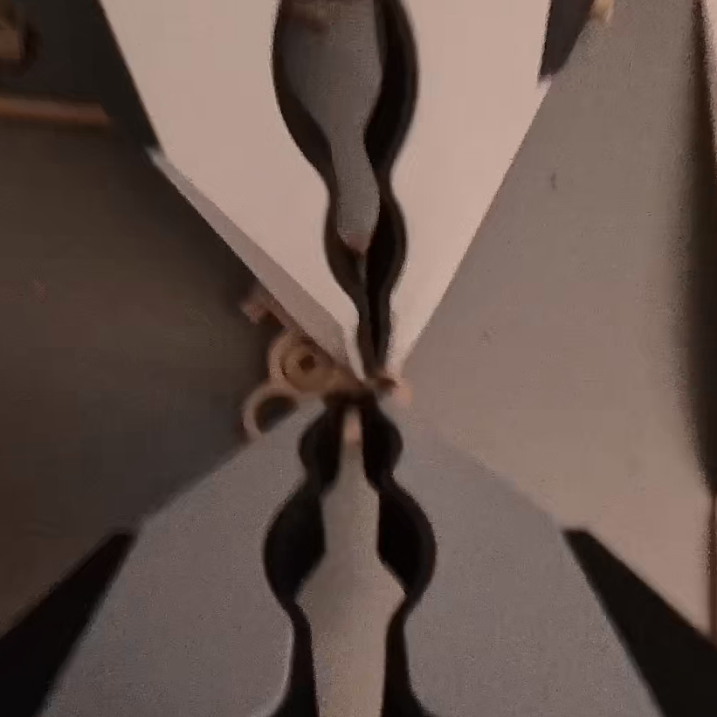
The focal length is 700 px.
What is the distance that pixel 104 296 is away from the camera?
0.161 meters

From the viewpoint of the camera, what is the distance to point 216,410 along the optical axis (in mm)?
162

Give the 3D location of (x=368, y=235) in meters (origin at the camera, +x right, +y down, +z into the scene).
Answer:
(0.003, -0.026, 0.174)

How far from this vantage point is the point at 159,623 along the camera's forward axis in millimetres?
78

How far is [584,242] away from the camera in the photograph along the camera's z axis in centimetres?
18.1

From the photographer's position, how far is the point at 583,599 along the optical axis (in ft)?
0.267

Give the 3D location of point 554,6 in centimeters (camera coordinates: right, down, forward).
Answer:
(2.7, -4.5, 10.3)

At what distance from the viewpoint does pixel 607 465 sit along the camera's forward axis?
6.91 inches

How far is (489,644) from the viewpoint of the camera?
0.075 m

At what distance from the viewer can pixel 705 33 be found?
0.191 m

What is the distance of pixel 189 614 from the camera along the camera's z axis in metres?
0.079

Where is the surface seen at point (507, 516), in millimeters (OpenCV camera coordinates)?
(21, 24, 97)
